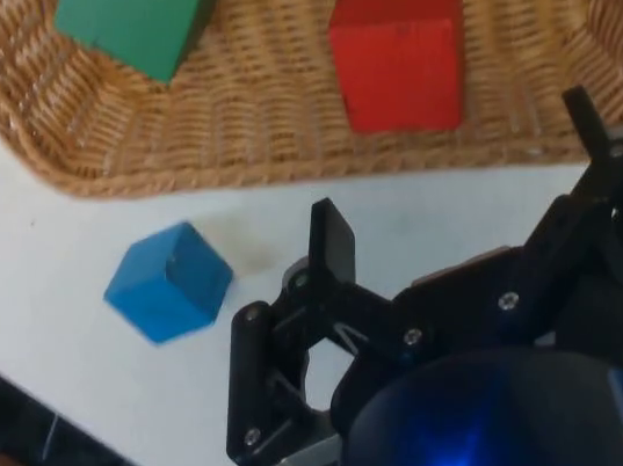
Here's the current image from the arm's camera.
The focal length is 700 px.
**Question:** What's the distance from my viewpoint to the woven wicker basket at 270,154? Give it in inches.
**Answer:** 12.8 in

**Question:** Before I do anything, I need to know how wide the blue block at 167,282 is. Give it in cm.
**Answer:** 6.6 cm

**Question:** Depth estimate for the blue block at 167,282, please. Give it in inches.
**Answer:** 15.9 in

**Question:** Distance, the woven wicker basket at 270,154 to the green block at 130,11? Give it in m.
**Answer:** 0.084 m

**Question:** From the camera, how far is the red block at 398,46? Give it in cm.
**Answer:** 27.3 cm

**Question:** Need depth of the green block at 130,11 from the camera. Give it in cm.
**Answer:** 27.5 cm

